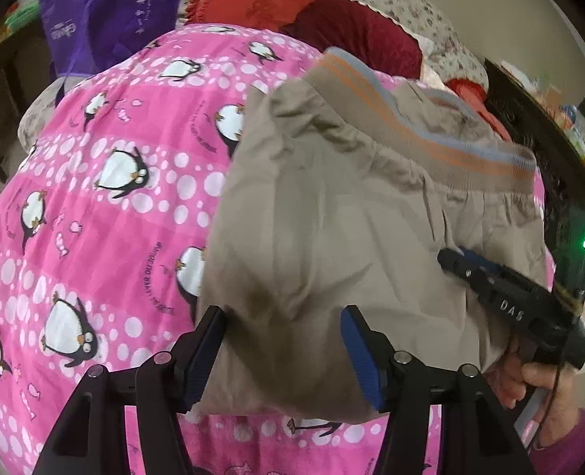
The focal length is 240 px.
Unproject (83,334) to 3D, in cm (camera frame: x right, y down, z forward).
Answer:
(-14.3, 6.5, 11.0)

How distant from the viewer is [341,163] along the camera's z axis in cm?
18.1

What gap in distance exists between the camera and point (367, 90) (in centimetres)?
16.6

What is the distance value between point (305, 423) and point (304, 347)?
0.073 m

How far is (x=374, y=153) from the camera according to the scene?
0.186m

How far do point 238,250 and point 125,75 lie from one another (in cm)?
27.7

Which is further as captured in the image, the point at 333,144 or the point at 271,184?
the point at 333,144

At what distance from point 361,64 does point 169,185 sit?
184 mm

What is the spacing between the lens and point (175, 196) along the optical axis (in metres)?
0.173

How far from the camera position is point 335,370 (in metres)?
0.110

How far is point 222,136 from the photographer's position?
0.651 feet

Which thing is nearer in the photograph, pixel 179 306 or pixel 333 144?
pixel 179 306

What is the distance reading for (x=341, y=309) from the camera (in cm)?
12.6

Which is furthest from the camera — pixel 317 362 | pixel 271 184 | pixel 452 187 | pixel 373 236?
pixel 452 187

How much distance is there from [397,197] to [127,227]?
21.6cm

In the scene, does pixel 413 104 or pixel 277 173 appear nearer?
pixel 277 173

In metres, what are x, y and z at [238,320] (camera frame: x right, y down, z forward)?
(-0.027, 0.041, 0.115)

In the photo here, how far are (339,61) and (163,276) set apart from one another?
0.687 ft

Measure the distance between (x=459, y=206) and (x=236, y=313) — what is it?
23.4 cm

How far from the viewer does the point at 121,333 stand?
123mm

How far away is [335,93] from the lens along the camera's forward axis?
0.161 metres

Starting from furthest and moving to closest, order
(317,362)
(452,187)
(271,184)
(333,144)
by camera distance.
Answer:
1. (452,187)
2. (333,144)
3. (271,184)
4. (317,362)

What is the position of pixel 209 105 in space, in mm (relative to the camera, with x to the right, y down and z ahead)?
(-77, -125, 195)
